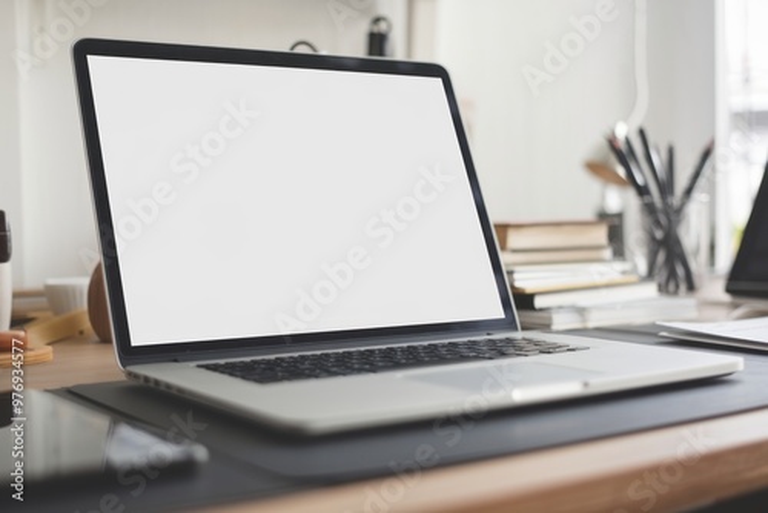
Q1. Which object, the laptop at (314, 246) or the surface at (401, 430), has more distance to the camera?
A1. The farther one is the laptop at (314, 246).

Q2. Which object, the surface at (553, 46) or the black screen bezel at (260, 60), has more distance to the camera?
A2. The farther one is the surface at (553, 46).

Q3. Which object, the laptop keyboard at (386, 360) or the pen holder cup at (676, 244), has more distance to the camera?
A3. The farther one is the pen holder cup.

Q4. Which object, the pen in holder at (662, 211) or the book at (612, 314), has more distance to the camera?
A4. The farther one is the pen in holder.

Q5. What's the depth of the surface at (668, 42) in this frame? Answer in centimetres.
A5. 226.5 centimetres, roughly.

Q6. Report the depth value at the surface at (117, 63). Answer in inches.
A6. Roughly 43.0 inches.

